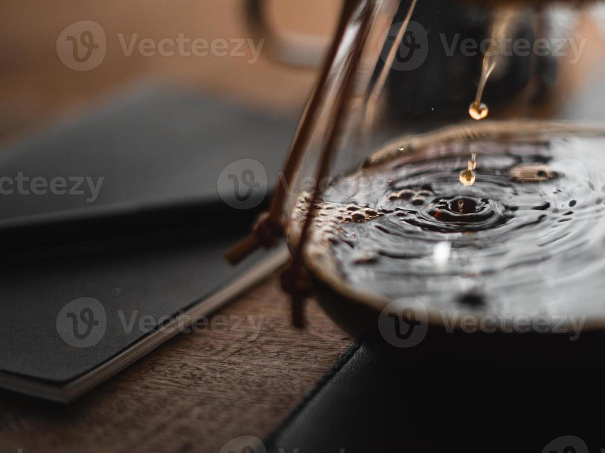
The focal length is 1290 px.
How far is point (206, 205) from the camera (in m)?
0.399
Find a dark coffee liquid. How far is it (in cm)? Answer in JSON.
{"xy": [550, 225], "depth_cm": 31.8}
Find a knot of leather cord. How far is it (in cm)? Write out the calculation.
Position in the image: (297, 291)
Opposite edges: (292, 261), (301, 328)
Size in pixels = sqrt((301 - 292)**2 + (328 - 261)**2) = 68 px
True size ~ 1.6 cm
Distance = focal length * true size / size in pixels = 1290 * 1.6 / 68 = 30.4 cm
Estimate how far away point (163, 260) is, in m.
0.377
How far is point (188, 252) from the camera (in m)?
0.383
